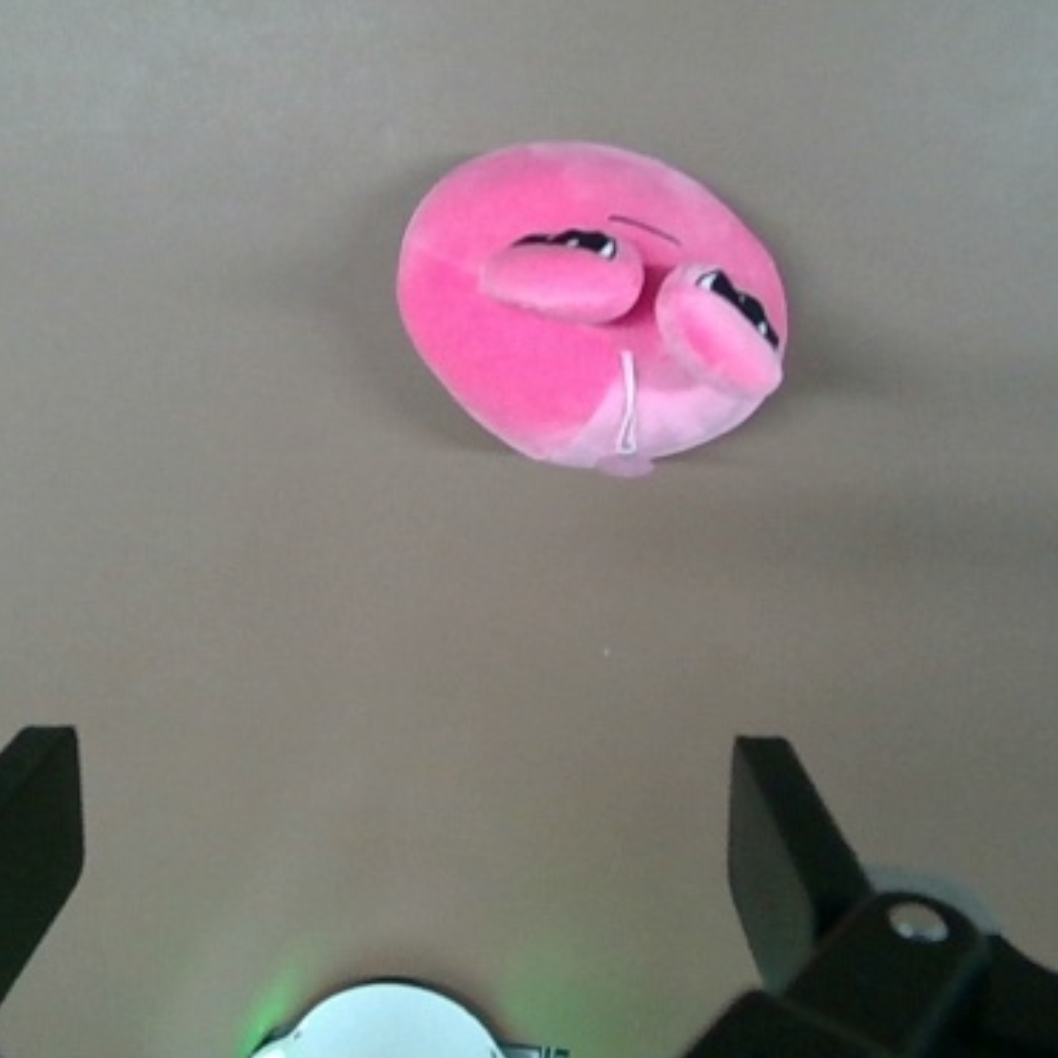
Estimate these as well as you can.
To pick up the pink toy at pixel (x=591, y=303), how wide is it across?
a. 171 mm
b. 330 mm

a

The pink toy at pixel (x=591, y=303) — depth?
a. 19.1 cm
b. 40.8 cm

b

